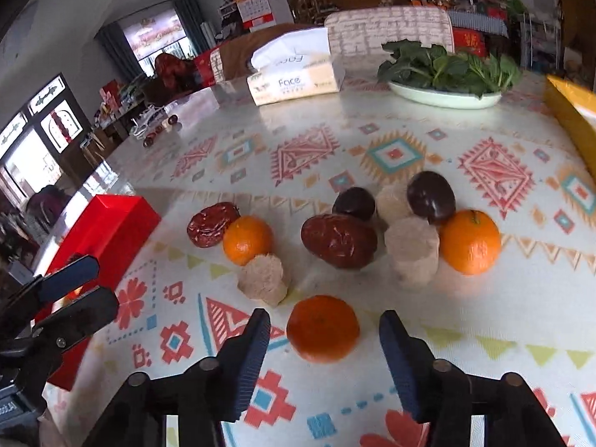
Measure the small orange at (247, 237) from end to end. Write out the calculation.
Real size ≈ 3.4 cm
Opposite edges: (223, 250), (270, 227)
Size in the image = √((270 - 223)² + (250 - 227)²) = 52 px
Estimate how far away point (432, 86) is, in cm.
24.2
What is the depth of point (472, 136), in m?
0.202
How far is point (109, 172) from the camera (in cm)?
47.6
